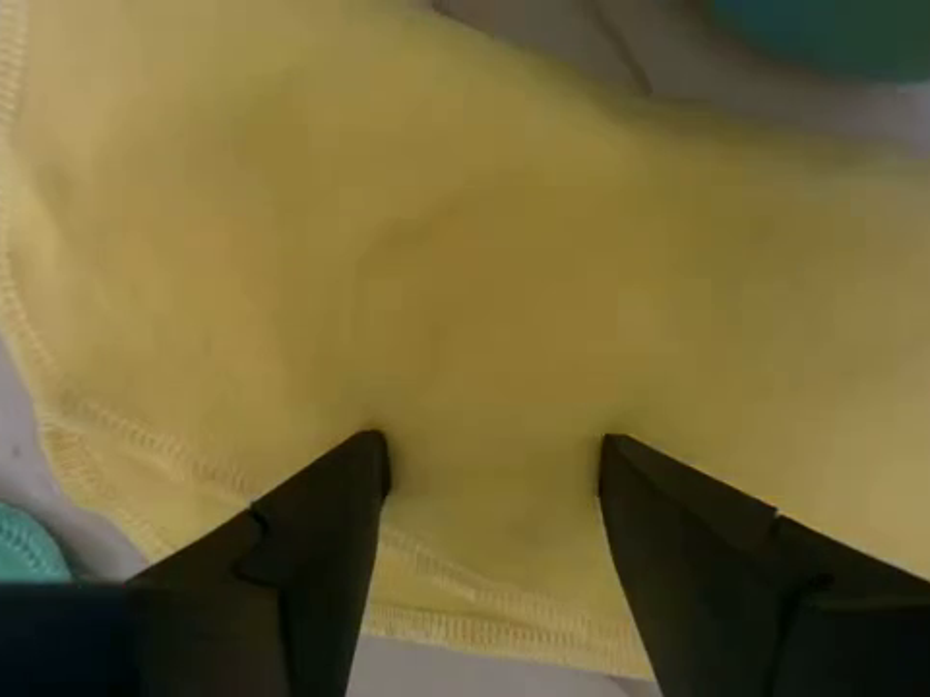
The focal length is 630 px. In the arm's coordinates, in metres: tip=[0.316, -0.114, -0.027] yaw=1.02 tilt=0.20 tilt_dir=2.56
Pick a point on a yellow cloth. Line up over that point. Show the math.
Yellow cloth: pixel (452, 291)
Where the gripper would land: (494, 459)
Error right in the image ≈ -0.008 m
Error up in the image ≈ 0.030 m
Image right, in the arm's axes = (cos(yaw), sin(yaw)) = (cos(1.02), sin(1.02)) = (0.523, 0.852)
Image up, in the arm's axes = (-sin(yaw), cos(yaw)) = (-0.852, 0.523)
Move = error right × image right + error up × image up = -0.008 × (0.523, 0.852) + 0.030 × (-0.852, 0.523) = (-0.030, 0.009) m
Target = tip + move = (0.316, -0.114) + (-0.030, 0.009) = (0.286, -0.105) m
Length of the move = √((-0.030)² + 0.009²) = 0.031 m
Lined up before the move (within 0.02 m)? 0.031 ≥ 0.02, so no
